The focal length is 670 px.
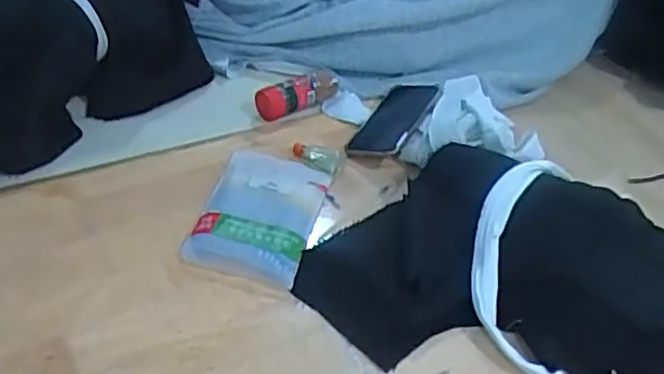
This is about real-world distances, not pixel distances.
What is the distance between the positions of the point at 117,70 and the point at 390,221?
1.211 feet

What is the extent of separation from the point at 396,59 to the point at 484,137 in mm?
220

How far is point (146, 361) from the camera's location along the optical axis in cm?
56.0

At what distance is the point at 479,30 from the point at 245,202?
469mm

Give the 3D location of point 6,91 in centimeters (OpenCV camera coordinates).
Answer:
(-35.5, -10.4, 73.5)

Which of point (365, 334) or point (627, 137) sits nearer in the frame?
point (365, 334)

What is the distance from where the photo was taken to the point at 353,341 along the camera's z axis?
0.60 m

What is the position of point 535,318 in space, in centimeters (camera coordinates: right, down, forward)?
(18.0, 11.7, 59.7)

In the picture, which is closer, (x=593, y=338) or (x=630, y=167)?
(x=593, y=338)

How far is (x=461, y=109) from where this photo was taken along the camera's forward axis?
796 millimetres

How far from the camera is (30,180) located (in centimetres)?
71.7

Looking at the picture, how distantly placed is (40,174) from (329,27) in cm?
42.2

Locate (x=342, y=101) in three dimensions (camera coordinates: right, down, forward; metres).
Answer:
(0.014, -0.112, 0.881)

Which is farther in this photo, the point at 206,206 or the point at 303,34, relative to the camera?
the point at 303,34

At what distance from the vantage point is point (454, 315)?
61.0cm

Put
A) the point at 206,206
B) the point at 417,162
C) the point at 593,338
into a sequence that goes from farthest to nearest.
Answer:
the point at 417,162, the point at 206,206, the point at 593,338

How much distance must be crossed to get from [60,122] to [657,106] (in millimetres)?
793

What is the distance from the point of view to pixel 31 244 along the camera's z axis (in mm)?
647

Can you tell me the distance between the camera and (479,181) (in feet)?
2.26

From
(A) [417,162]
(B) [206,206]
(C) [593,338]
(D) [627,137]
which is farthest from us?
(D) [627,137]

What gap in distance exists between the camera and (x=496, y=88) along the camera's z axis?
91.6 centimetres

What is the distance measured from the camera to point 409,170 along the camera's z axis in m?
0.78

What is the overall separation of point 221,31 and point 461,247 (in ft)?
1.68
